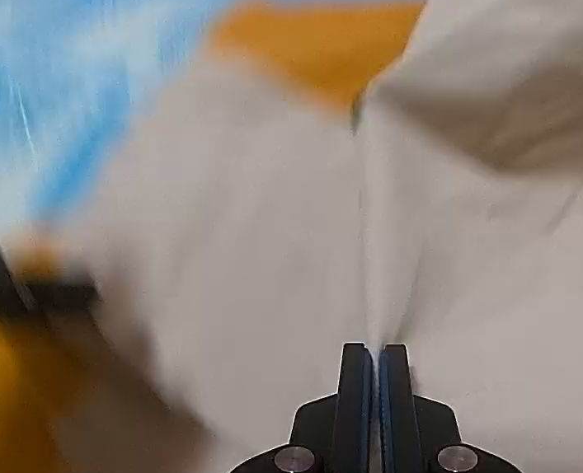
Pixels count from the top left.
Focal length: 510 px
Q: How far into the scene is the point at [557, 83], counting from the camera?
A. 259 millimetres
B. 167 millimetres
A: B
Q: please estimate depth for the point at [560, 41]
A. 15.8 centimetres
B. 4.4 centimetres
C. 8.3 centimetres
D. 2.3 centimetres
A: A
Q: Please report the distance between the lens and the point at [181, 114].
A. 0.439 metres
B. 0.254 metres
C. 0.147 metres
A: B
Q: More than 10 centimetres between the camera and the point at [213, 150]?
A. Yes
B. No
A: A
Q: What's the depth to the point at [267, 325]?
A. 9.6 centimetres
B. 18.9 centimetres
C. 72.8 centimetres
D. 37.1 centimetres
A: B
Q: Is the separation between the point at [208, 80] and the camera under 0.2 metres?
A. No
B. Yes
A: A
